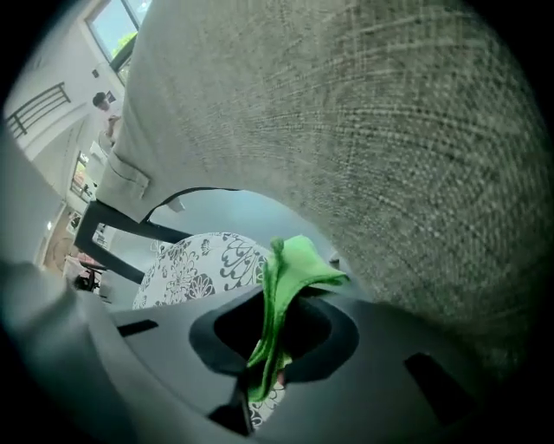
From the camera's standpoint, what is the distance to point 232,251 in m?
0.20

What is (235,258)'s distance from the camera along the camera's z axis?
189 millimetres

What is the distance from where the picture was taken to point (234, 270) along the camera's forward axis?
178 mm

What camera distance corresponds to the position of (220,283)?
0.17m

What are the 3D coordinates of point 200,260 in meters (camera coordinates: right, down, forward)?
(-0.128, 0.069, 0.199)

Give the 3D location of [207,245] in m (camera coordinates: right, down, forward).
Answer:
(-0.122, 0.046, 0.215)

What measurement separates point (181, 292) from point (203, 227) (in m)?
0.81

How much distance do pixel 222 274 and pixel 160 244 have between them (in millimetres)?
1108

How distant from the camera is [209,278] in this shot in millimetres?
178

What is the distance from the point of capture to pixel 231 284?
16.6 centimetres

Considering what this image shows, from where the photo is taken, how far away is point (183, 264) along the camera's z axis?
0.670 feet

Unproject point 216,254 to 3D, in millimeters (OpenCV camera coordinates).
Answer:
(-96, 56, 200)

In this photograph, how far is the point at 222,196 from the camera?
1.02 m
